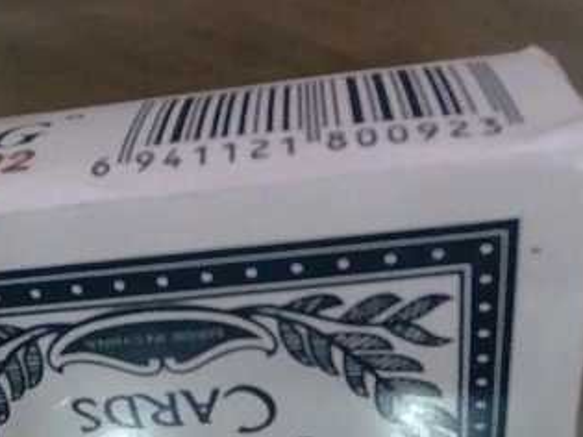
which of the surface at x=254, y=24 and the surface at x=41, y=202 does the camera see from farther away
The surface at x=254, y=24
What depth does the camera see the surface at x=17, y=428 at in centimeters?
6.2 centimetres
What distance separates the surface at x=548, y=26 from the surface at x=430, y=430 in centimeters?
4.2 centimetres
